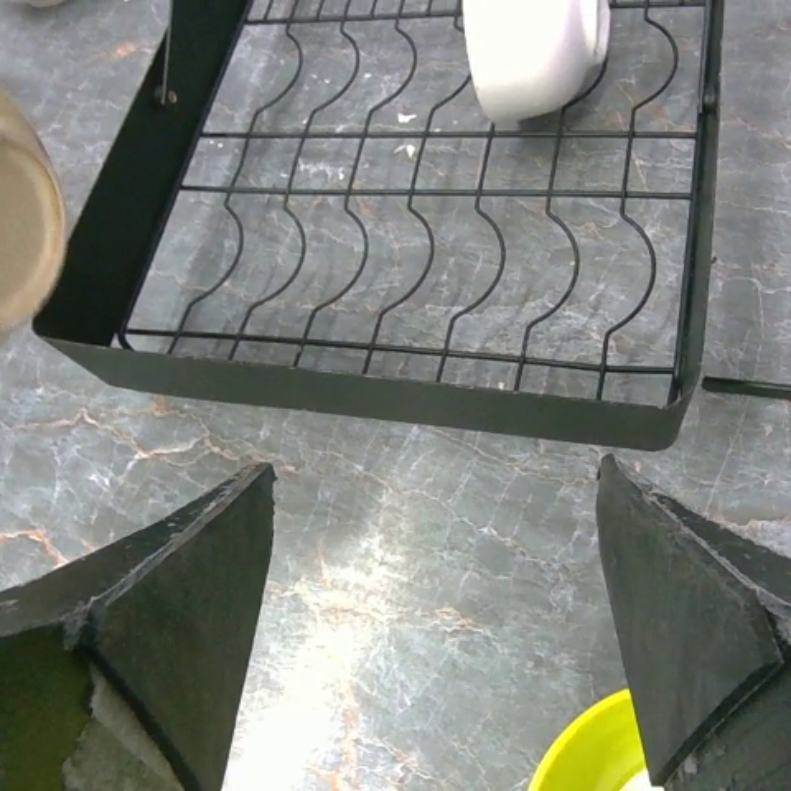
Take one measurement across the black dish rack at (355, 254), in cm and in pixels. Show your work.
True span ≈ 29.2 cm
Opposite edges: (103, 168), (711, 227)
Span in the image = √((711 − 103)² + (227 − 168)²) = 611 px
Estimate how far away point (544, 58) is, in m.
0.316
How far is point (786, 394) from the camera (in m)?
0.308
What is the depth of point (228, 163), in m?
0.431
